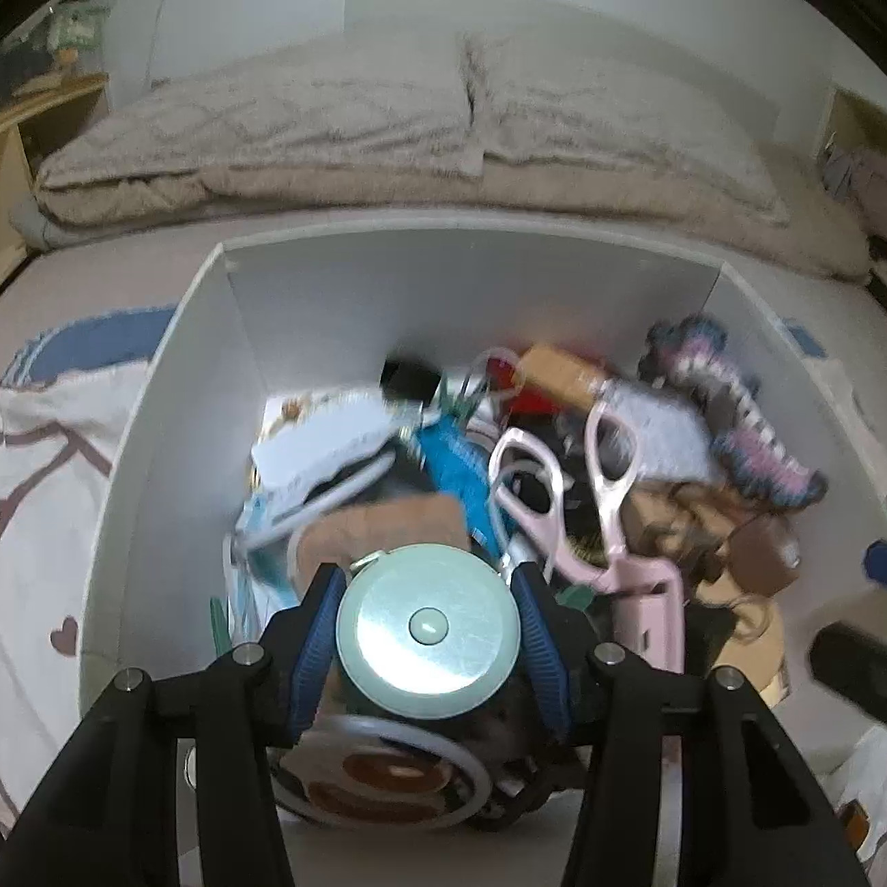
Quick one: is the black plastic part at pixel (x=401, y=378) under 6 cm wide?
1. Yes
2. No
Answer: 1
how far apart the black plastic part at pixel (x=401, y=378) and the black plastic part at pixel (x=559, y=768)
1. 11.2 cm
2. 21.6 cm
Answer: 2
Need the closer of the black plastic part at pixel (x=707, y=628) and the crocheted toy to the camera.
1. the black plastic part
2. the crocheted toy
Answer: 1
